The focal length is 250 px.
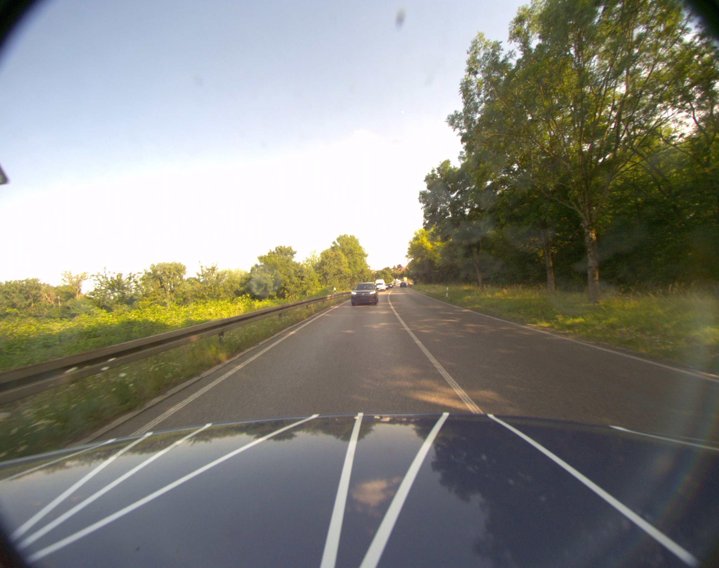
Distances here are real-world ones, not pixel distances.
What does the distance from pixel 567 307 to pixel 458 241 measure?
1466cm

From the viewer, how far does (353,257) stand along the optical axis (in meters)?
63.7

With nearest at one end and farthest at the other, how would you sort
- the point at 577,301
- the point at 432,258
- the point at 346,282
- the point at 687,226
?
1. the point at 577,301
2. the point at 687,226
3. the point at 432,258
4. the point at 346,282

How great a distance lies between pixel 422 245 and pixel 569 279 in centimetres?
3559

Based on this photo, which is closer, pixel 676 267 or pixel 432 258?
pixel 676 267

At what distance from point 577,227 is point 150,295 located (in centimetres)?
3870

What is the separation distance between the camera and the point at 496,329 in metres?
8.87

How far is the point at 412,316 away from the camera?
12355 mm

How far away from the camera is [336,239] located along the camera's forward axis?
64776 millimetres

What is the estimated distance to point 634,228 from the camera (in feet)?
69.0

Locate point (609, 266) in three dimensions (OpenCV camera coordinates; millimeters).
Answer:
(19453, -1590, 19728)

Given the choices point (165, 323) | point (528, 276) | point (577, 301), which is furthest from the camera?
point (528, 276)

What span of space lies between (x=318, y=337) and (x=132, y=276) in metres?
22.8

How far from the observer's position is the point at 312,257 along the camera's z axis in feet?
174

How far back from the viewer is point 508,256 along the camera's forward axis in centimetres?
2997

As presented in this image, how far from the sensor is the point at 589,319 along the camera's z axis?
8946 millimetres

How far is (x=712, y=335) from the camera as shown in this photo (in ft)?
19.1

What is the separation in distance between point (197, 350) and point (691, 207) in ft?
100

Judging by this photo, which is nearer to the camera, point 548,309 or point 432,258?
point 548,309

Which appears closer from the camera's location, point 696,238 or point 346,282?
point 696,238

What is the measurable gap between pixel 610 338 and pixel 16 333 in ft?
56.5

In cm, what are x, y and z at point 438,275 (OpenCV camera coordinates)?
(2037, -294, 6652)

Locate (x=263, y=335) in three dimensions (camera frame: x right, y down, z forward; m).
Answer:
(-2.83, 1.42, 7.31)
